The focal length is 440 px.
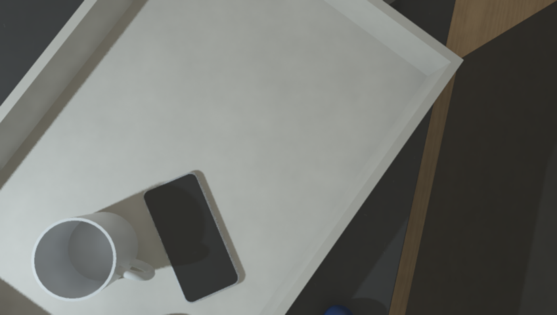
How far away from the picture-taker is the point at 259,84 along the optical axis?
1.934 feet

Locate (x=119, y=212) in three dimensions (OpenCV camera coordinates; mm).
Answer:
(-206, 71, 571)

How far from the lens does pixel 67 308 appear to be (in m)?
0.561

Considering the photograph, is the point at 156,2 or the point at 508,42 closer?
the point at 156,2

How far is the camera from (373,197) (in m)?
0.592

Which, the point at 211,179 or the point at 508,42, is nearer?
the point at 211,179

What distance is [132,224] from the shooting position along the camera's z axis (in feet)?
1.874

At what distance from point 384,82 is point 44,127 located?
452mm

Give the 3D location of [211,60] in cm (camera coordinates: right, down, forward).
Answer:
(-8.9, -12.9, 58.8)

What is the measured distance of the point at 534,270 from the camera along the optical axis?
0.807 metres

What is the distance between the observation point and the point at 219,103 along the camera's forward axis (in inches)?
23.05

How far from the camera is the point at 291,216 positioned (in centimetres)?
58.2

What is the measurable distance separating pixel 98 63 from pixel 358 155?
0.363 meters

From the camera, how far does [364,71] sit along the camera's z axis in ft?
1.961

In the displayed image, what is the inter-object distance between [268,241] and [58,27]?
0.396 metres

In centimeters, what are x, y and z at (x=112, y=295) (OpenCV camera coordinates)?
(-21.2, 17.7, 56.5)

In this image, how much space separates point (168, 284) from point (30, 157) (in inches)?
9.50

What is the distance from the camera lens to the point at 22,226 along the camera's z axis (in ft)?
1.851

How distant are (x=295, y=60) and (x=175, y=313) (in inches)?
14.45

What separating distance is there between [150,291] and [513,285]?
68.9cm
